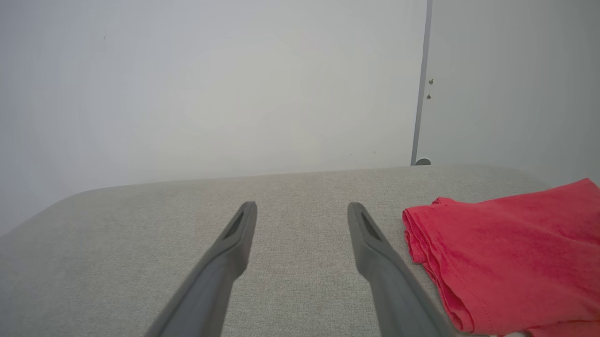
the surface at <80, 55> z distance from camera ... 0.59 meters
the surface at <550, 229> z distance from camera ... 0.21 meters
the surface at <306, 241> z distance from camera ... 0.30 meters
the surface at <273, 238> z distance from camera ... 0.31 meters
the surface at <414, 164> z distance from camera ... 0.69 meters
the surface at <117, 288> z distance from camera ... 0.27 meters
